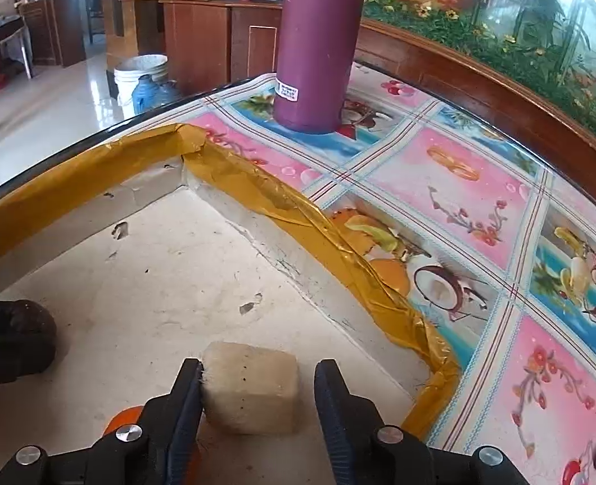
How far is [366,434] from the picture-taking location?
7.8 cm

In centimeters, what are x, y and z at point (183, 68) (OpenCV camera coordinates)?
(-48.4, -79.3, 135.4)

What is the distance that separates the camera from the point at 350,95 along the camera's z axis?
13.96 inches

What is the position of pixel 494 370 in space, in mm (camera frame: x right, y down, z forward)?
(109, 65, 157)

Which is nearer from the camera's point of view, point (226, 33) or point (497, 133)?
point (497, 133)

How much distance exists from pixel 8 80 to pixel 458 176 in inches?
164.42

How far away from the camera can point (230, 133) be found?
275 mm

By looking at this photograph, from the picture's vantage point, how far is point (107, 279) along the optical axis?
0.511 ft

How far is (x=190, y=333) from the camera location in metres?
0.145

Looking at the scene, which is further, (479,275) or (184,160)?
(479,275)

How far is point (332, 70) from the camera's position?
0.835 ft

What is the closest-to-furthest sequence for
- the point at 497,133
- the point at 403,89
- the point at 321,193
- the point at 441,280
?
the point at 441,280 → the point at 321,193 → the point at 497,133 → the point at 403,89

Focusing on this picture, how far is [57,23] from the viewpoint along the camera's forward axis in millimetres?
2239

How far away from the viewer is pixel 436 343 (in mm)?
117

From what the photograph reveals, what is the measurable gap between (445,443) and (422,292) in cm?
8.4

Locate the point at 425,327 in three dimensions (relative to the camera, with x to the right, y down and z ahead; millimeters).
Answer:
(48, 31, 121)

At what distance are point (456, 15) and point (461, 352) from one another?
3.638ft

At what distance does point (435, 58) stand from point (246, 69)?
712mm

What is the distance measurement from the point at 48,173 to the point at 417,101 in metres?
0.359

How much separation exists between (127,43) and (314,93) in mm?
1964

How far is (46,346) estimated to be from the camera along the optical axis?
0.375 feet

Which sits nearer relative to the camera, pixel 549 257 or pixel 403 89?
pixel 549 257

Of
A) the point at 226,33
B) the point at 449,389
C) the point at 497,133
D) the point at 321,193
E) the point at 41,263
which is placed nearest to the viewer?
the point at 449,389
